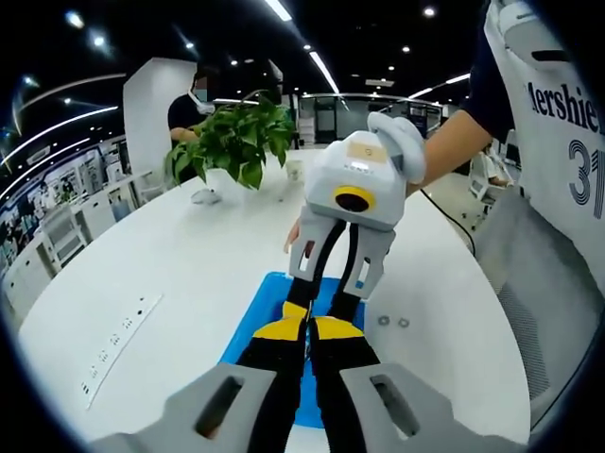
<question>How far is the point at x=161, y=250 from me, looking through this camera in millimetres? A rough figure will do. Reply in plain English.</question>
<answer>Maybe 388 millimetres.</answer>
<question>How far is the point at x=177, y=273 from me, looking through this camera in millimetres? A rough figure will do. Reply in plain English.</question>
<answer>Maybe 320 millimetres.</answer>
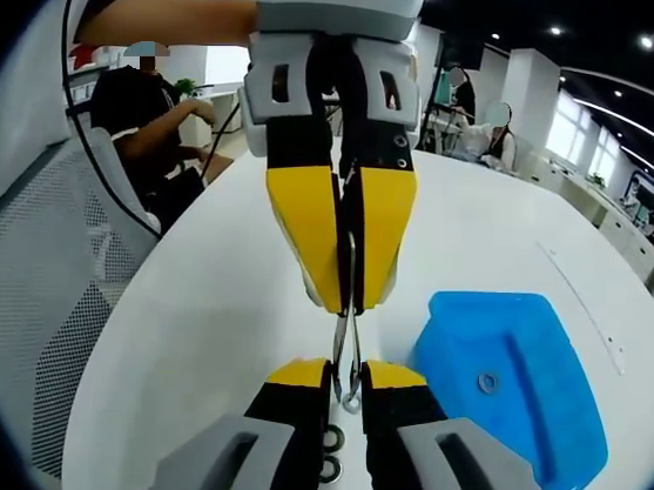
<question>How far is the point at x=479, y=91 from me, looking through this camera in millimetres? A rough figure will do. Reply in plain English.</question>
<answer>Maybe 3089 millimetres.</answer>
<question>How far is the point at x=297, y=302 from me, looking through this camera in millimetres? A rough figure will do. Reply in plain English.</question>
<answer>Maybe 201 millimetres.</answer>
